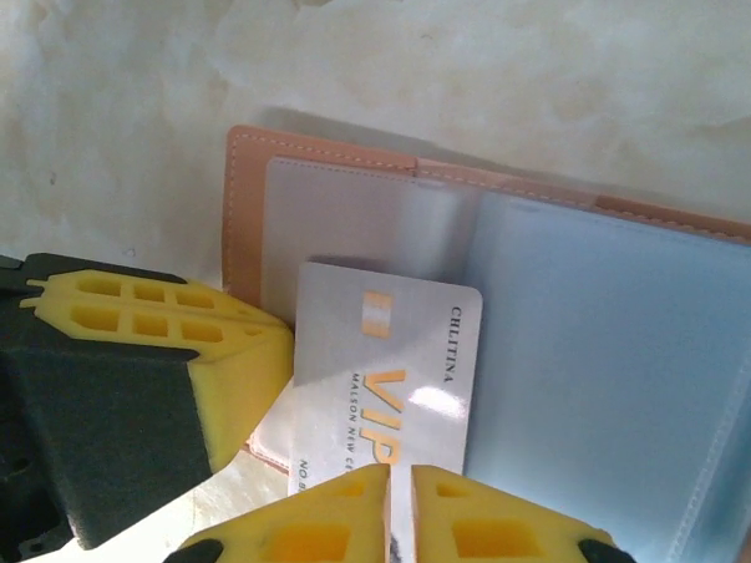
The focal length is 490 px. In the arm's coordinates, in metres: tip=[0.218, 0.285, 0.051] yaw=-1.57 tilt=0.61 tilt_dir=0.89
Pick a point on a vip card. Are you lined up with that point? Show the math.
Vip card: at (386, 361)
Spot straight below the gripper: (454, 443)
Offset right in the picture ≈ -0.019 m
Offset up in the picture ≈ 0.019 m
Picture right, in the arm's axes = (cos(yaw), sin(yaw)) = (cos(-1.57), sin(-1.57)) = (0.001, -1.000)
Picture up, in the arm's axes = (-sin(yaw), cos(yaw)) = (1.000, 0.001)
Move = offset right × picture right + offset up × picture up = -0.019 × (0.001, -1.000) + 0.019 × (1.000, 0.001) = (0.019, 0.019) m
Target = tip + move = (0.218, 0.285) + (0.019, 0.019) = (0.237, 0.304) m
Length of the move = √(0.019² + 0.019²) = 0.027 m
Lined up (within 0.02 m)? 0.027 ≥ 0.02, so no
